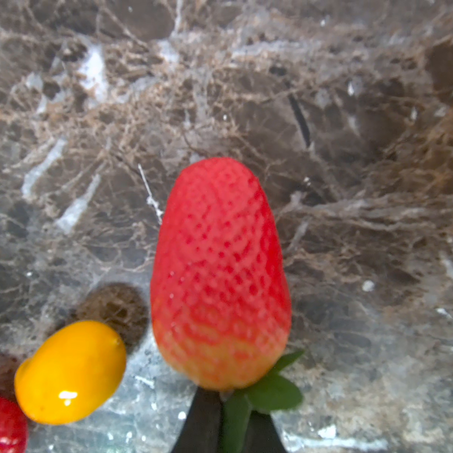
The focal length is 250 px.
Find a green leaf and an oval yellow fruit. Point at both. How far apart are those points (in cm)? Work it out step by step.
Green leaf: at (273, 393), depth ≈ 6.8 cm
Oval yellow fruit: at (69, 378), depth ≈ 7.7 cm
Difference across the image ≈ 6.1 cm
Depth difference = 7.7 - 6.8 = 0.9 cm
Total distance = √(difference across the image² + depth difference²) = √(6.1² + 0.9²) = 6.2 cm
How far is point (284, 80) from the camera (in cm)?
8.2
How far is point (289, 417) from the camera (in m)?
0.10
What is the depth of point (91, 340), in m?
0.08
